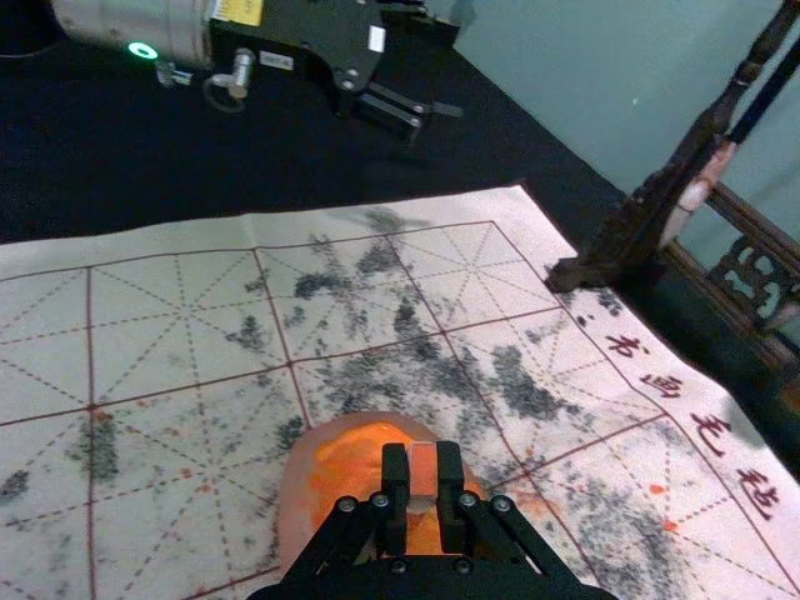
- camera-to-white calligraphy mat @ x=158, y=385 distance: 254 mm.
